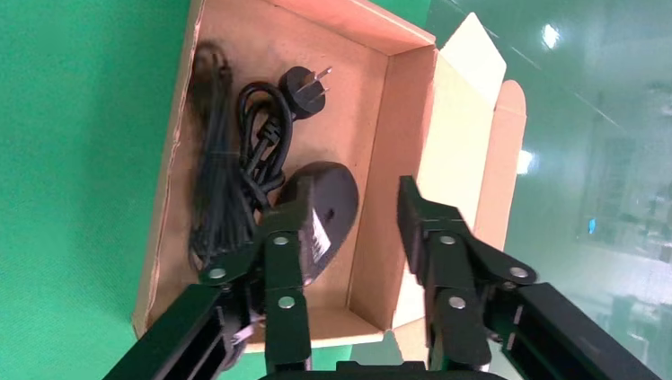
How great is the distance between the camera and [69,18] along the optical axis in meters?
0.20

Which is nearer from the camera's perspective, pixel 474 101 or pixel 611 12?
pixel 474 101

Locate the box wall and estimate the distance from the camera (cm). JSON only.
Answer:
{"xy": [373, 238], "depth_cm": 31.3}

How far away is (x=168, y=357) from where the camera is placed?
0.08 m

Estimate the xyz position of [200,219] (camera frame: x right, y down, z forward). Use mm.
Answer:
(-83, 18, 240)

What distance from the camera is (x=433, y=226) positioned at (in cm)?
12.1

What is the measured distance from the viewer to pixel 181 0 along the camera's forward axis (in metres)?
0.23

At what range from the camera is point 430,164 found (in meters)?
0.38

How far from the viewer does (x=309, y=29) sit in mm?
278

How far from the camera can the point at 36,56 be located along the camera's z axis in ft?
0.65

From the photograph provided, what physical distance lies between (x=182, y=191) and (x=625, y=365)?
0.740 feet

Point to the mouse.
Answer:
[324,210]

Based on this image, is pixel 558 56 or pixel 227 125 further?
pixel 558 56

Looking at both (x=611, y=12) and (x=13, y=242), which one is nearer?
(x=13, y=242)

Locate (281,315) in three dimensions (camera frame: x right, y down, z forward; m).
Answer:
(-0.013, 0.029, 0.090)

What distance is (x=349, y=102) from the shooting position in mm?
307

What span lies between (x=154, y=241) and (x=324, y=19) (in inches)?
7.20

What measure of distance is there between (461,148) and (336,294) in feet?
0.65

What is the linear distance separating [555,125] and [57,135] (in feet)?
1.78
